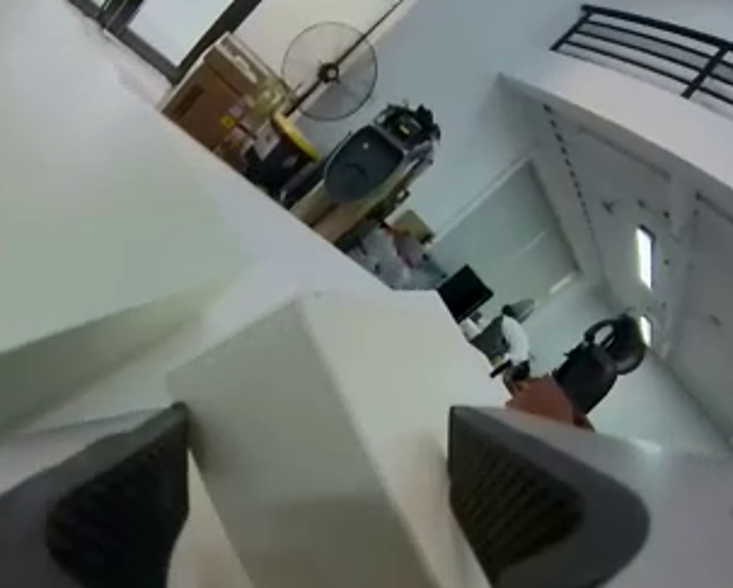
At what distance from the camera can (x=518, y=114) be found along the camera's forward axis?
11.561 ft

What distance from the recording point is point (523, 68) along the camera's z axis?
2964mm

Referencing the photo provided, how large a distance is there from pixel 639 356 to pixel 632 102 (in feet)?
7.397

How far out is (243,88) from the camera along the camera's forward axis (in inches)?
83.07

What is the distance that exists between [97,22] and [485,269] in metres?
5.282

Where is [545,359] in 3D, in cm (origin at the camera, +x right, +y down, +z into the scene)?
(294.2, 112.2, 584.8)

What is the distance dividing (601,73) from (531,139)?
141.1cm

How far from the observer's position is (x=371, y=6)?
8.586 feet

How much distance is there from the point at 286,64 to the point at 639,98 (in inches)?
107.77

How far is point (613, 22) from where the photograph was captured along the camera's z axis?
8.645ft

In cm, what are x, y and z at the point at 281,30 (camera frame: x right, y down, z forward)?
(-68.0, -223.3, 252.4)

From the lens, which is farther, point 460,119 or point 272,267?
point 460,119

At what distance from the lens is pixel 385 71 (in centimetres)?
281.0

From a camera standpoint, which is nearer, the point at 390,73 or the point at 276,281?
the point at 276,281

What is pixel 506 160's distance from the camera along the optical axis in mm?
3912

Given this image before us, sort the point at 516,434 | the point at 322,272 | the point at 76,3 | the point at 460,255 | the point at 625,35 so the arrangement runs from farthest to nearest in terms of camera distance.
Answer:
the point at 460,255, the point at 625,35, the point at 76,3, the point at 322,272, the point at 516,434

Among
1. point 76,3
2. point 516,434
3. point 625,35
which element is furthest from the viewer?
point 625,35

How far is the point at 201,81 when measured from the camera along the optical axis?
6.420 feet

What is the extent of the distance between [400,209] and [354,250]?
968 mm

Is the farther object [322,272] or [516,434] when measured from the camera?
[322,272]

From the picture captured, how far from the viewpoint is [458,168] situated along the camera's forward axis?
376.0 centimetres

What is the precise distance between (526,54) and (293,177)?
2.621 m

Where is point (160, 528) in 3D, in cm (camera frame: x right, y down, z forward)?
(-4.9, 6.1, 7.6)
